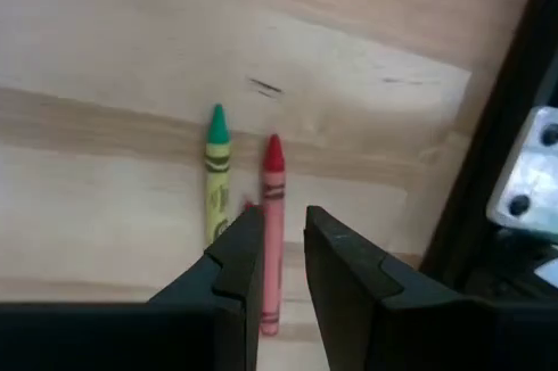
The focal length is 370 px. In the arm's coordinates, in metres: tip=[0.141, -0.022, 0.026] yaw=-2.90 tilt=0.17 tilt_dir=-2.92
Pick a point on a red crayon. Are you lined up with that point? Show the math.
Red crayon: pixel (275, 172)
Going straight down, the gripper lands at: (265, 177)
Error right in the image ≈ 0.003 m
Error up in the image ≈ 0.002 m
Image right, in the arm's axes = (cos(yaw), sin(yaw)) = (cos(-2.90), sin(-2.90)) = (-0.971, -0.239)
Image up, in the arm's axes = (-sin(yaw), cos(yaw)) = (0.239, -0.971)
Move = error right · image right + error up · image up = 0.003 · (-0.971, -0.239) + 0.002 · (0.239, -0.971) = (-0.002, -0.003) m
Target = tip + move = (0.141, -0.022) + (-0.002, -0.003) = (0.139, -0.025) m
Length of the move = √((-0.002)² + (-0.003)²) = 0.004 m
Lined up (within 0.02 m)? 0.004 < 0.02, so yes
